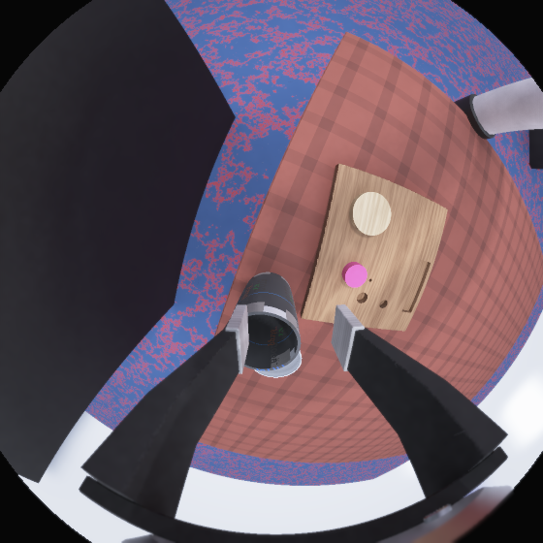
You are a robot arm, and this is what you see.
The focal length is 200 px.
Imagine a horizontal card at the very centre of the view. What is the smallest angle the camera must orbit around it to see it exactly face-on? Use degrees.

19°

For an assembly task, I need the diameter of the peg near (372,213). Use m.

0.05 m

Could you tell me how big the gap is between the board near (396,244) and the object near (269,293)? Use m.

0.02 m

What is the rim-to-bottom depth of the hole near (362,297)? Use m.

0.01 m

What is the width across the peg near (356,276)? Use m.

0.03 m

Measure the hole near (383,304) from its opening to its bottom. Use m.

0.01 m

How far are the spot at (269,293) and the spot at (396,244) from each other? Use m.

0.18 m

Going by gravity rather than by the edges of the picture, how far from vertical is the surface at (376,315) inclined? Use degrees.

90°

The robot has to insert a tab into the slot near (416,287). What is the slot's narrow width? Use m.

0.02 m

